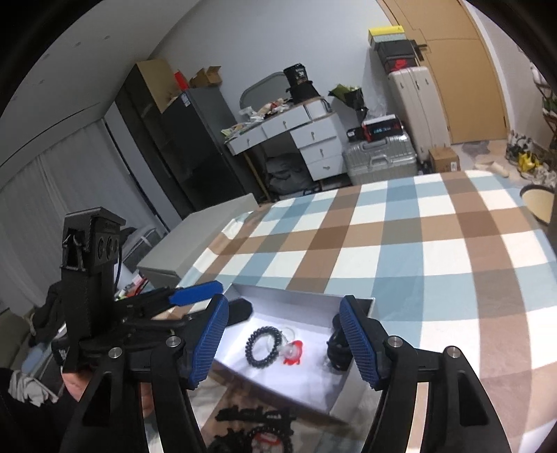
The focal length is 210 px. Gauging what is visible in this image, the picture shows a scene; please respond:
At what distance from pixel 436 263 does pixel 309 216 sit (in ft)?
0.985

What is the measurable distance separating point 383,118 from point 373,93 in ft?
2.237

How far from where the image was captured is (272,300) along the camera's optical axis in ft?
0.784

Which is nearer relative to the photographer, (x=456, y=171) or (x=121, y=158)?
(x=456, y=171)

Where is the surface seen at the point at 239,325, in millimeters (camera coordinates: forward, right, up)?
(274, -61, -114)

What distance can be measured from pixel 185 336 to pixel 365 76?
2.079m

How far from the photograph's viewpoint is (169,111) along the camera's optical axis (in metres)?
1.660

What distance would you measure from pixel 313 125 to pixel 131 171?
2752 millimetres

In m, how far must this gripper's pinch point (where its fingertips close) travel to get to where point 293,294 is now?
0.081

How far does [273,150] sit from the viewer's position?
2.115 m

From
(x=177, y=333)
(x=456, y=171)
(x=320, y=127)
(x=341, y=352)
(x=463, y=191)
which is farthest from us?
(x=320, y=127)

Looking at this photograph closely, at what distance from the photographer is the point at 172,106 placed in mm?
1612

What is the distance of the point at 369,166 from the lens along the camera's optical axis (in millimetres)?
1231

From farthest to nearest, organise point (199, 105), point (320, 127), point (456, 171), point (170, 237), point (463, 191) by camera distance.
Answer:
point (199, 105) > point (320, 127) > point (170, 237) > point (456, 171) > point (463, 191)

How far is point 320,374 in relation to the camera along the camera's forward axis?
0.180m

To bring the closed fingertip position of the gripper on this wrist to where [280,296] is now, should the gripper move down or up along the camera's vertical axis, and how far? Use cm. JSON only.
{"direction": "down", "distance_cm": 2.1}

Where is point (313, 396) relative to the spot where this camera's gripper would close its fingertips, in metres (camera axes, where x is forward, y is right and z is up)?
(0.034, 0.026, -0.109)

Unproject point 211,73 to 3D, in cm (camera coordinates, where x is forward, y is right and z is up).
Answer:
(164.9, -77.3, 177.8)

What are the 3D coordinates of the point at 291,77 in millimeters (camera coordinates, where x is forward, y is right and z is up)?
(1265, 48, 1236)

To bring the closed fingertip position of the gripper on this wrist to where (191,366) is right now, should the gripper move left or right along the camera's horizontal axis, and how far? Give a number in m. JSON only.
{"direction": "left", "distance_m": 0.035}

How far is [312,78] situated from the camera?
59.81 inches

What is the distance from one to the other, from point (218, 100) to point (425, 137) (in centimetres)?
195.6

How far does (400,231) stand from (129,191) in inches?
145.25

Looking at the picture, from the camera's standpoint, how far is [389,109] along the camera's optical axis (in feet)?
4.838

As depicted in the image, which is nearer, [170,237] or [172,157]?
[170,237]

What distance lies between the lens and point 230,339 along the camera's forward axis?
260 millimetres

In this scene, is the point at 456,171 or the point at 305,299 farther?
the point at 456,171
